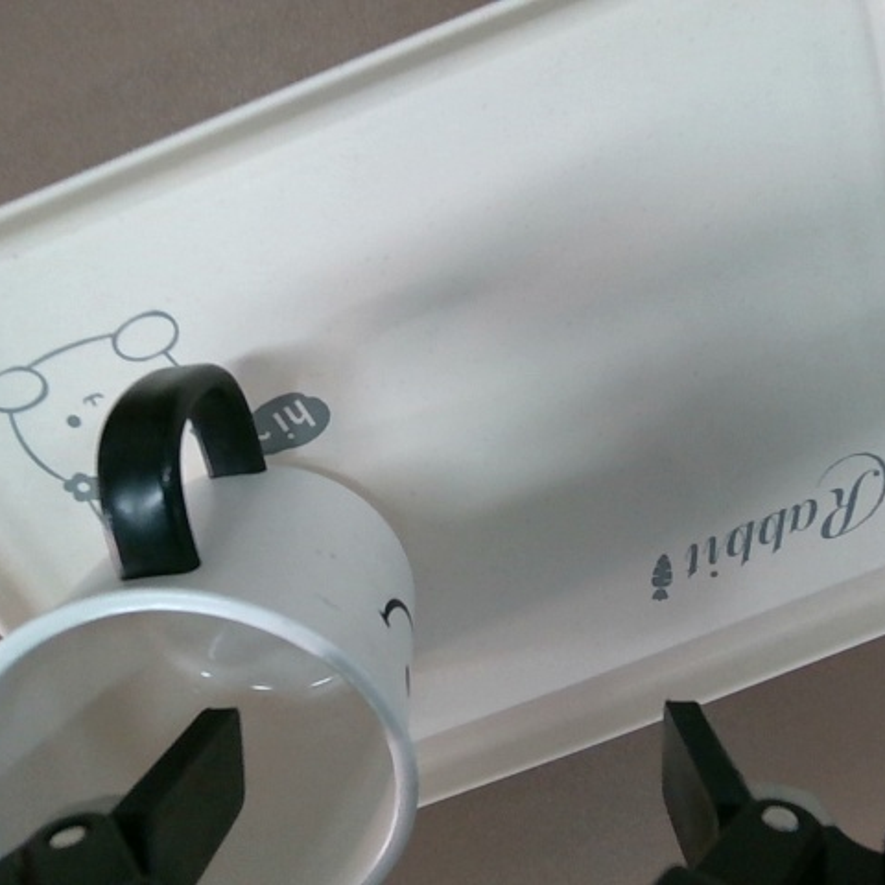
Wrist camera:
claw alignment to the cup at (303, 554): left 1.4 inches; up 1.5 inches
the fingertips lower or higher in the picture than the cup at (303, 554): lower
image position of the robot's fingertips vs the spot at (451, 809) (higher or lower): higher
